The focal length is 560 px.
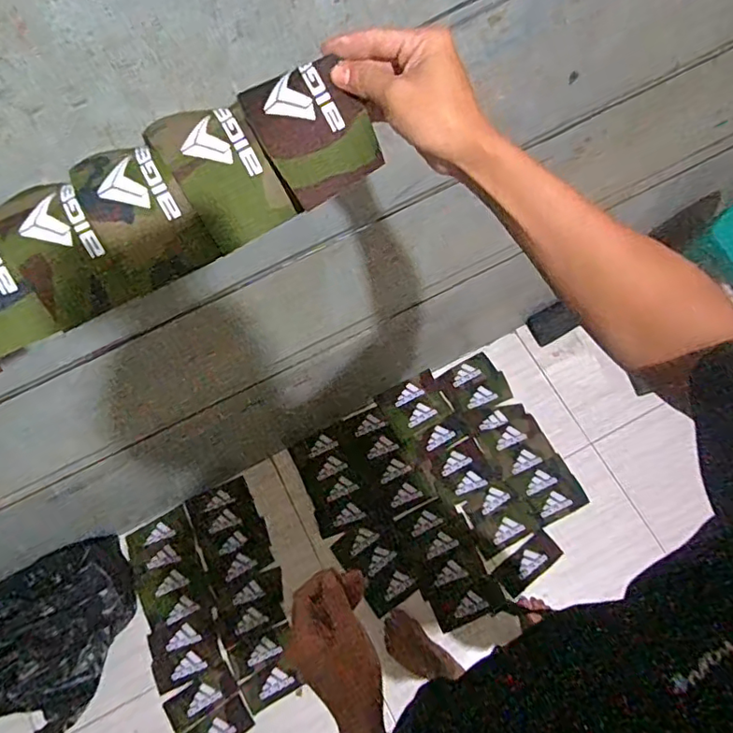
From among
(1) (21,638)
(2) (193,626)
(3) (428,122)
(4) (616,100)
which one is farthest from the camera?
(2) (193,626)

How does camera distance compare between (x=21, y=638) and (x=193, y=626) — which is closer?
(x=21, y=638)

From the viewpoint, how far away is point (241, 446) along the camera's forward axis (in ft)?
5.007

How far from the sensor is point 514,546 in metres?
1.469

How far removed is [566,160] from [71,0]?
2.516ft

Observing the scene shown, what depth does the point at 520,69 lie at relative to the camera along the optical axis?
0.673m

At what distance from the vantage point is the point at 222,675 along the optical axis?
144.8 centimetres

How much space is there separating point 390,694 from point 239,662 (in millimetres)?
404

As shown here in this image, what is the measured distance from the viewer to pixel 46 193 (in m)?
0.455

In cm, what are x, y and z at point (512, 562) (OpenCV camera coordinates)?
(38.4, 51.5, 145.9)

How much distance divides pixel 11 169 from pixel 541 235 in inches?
17.28

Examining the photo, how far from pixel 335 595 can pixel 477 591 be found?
1060 millimetres

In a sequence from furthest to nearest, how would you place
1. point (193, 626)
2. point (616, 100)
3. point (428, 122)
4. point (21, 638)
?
point (193, 626) > point (21, 638) > point (616, 100) > point (428, 122)

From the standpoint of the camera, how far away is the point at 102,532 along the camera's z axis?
1.437 m

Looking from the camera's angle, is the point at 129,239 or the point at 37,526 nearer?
the point at 129,239

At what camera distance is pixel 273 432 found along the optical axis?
1.525 meters

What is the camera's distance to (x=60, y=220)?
425 millimetres

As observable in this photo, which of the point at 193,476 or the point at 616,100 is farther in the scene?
the point at 193,476

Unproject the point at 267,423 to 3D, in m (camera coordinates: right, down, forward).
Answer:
(-0.271, 0.158, 1.524)

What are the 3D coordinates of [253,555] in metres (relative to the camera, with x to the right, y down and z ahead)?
(-0.308, 0.517, 1.517)

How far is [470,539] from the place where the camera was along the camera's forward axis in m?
1.484

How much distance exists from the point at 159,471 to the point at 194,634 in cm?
43.7

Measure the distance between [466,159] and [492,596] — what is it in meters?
1.300
